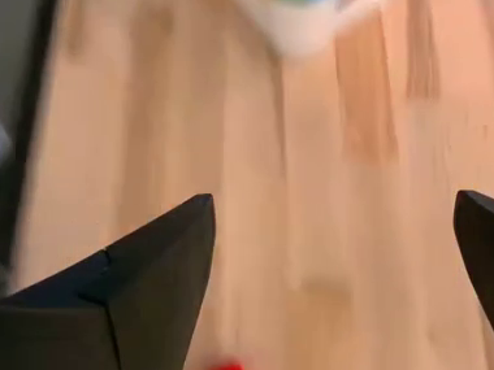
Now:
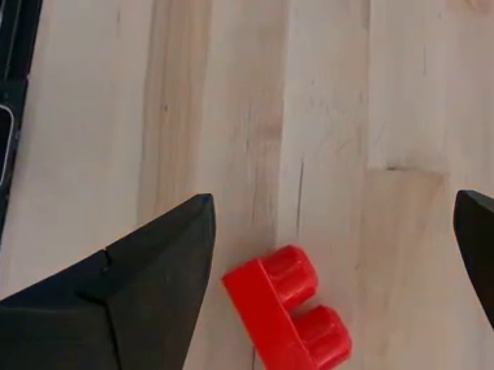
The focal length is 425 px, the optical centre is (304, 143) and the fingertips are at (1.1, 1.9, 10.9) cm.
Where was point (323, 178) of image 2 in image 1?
[254, 301]
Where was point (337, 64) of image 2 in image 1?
[262, 208]
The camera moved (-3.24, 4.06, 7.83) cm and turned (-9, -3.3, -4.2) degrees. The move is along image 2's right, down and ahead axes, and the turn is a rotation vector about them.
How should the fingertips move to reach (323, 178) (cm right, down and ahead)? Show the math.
Same point in image 1: (254, 301)
Lens distortion: small
Corrected for the turn = (254, 301) rotated by (9, 3.3, 4.2) degrees = (272, 225)
Parallax in x = 272 - 323 = -51 px
Pixels from centre = 272 - 304 = -32 px
Depth = (focal length * move right - pixels from centre * move ahead) / parallax = (425 * (-3.24) - (-32) * 7.83) / (-51) = (-1377 - (-250.56)) / (-51) = -1126.44 / (-51) = 22.1 cm
Right of the camera = (x - centre x) * depth / focal length = (323 - 304) * 22.1 / 425 = 1.0 cm
Down from the camera = (y - centre y) * depth / focal length = (178 - 143) * 22.1 / 425 = 1.8 cm
Offset = (right, down, depth) - fingertips = (1.0, 1.8, 22.1) - (1.1, 1.9, 10.9) = (-0.1, -0.1, 11.2) cm
Is that point where the fingertips would close? no
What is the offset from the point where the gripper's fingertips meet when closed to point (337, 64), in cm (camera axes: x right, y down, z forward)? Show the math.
Same point in image 1: (262, 208)
Lens distortion: small
Corrected for the turn = (262, 208) rotated by (9, 3.3, 4.2) degrees = (285, 138)
Parallax in y = 138 - 64 = 74 px
Pixels from centre = 138 - 143 = -5 px
Depth = (focal length * move down - pixels from centre * move ahead) / parallax = (425 * 4.06 - (-5) * 7.83) / 74 = (1725.5 - (-39.15)) / 74 = 1764.65 / 74 = 23.8 cm
Right of the camera = (x - centre x) * depth / focal length = (337 - 304) * 23.8 / 425 = 1.8 cm
Down from the camera = (y - centre y) * depth / focal length = (64 - 143) * 23.8 / 425 = -4.4 cm
Offset = (right, down, depth) - fingertips = (1.8, -4.4, 23.8) - (1.1, 1.9, 10.9) = (0.7, -6.3, 12.9) cm
Is that point where the fingertips would close? no
